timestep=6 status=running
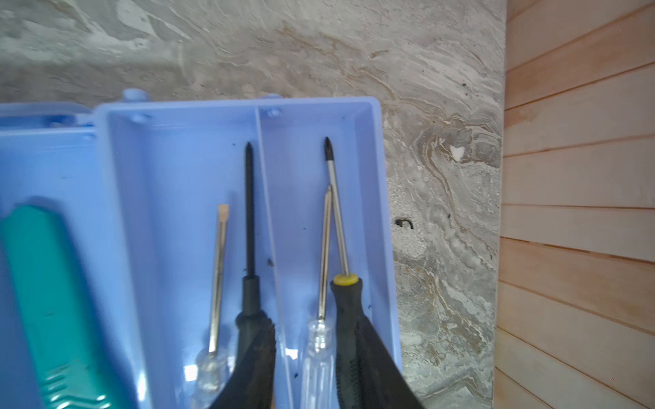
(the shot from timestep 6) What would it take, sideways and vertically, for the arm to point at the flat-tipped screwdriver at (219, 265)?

4.4 cm left, 1.0 cm up

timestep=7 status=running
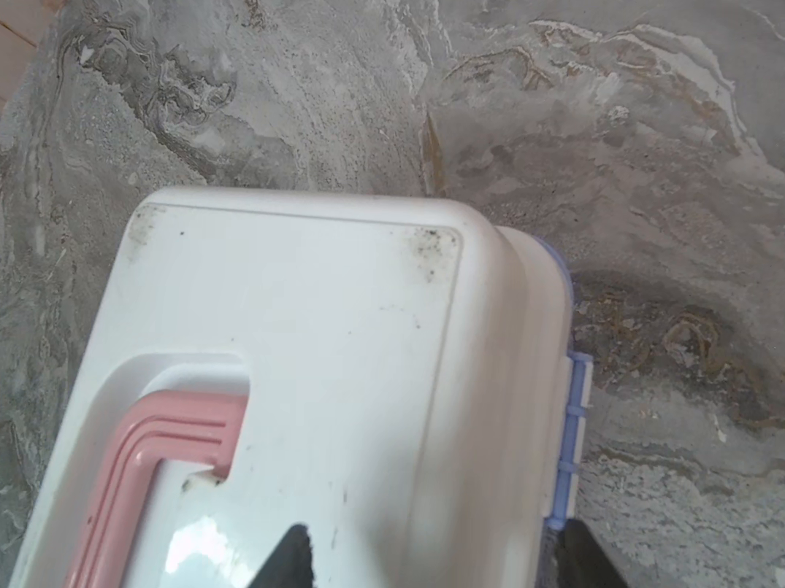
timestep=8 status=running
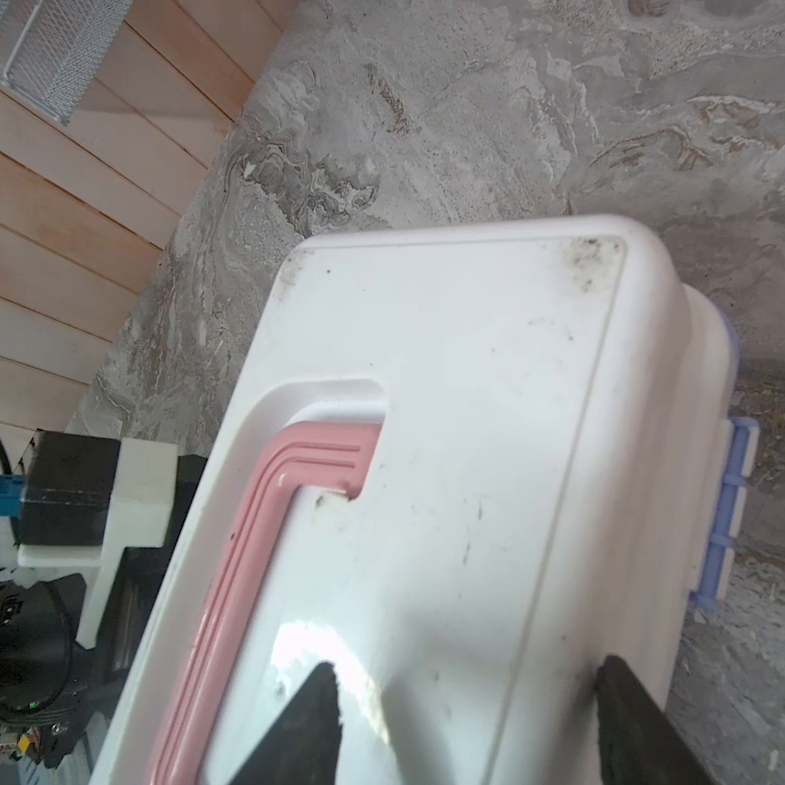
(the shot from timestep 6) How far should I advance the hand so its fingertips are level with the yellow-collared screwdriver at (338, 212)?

5.1 cm

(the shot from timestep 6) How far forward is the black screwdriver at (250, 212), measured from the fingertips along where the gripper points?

4.2 cm

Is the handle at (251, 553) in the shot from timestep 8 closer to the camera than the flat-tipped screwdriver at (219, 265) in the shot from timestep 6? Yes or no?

No

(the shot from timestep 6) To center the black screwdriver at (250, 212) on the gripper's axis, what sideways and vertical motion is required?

3.0 cm left, 2.9 cm up

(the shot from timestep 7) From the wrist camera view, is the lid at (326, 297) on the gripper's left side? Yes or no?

Yes

